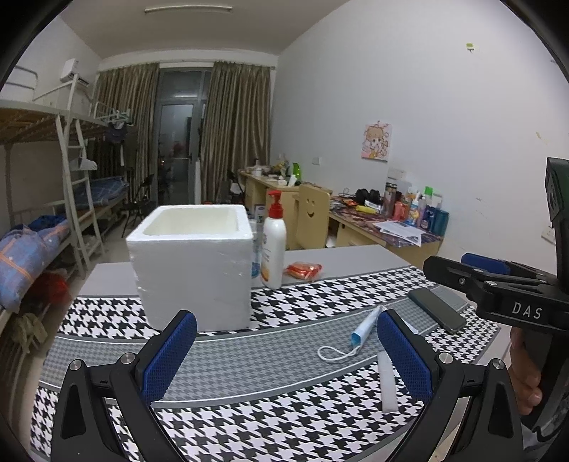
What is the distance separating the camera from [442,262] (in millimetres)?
124

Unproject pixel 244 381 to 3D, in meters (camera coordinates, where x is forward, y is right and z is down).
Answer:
(0.244, -0.054, 0.175)

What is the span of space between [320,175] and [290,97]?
62.41 inches

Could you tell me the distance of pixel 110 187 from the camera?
7.762ft

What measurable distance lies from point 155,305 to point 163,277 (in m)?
0.05

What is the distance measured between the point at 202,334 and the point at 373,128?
1.79 meters

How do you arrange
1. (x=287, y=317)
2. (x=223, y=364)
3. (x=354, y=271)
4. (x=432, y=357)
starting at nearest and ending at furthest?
(x=432, y=357) < (x=223, y=364) < (x=287, y=317) < (x=354, y=271)

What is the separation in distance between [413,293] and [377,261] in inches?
7.59

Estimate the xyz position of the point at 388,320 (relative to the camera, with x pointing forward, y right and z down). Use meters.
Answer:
(0.096, 0.051, 0.036)

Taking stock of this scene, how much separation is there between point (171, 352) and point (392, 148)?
1.69 meters

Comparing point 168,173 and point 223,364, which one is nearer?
point 223,364

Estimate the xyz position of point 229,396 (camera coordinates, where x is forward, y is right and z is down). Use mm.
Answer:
(219, -70, 184)

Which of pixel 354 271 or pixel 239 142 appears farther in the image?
pixel 239 142

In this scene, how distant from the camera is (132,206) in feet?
7.79

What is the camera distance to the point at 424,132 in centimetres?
106.5

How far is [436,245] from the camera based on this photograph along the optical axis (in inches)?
41.38

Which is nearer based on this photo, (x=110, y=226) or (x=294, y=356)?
(x=294, y=356)

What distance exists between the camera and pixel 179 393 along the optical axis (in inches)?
8.09

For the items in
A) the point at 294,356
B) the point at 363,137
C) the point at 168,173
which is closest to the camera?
the point at 294,356

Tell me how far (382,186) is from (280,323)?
148.2 centimetres

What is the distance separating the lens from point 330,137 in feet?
6.63

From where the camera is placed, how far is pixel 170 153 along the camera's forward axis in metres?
3.19

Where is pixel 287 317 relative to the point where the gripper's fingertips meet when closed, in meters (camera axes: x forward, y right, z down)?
(0.243, 0.003, 0.090)

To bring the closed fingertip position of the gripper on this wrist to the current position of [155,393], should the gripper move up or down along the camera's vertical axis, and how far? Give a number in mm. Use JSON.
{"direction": "down", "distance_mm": 22}

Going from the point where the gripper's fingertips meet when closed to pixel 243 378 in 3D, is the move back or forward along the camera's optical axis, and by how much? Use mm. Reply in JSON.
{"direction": "forward", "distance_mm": 118}

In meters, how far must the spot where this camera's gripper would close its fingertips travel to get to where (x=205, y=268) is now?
0.17

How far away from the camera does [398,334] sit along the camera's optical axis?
0.09m
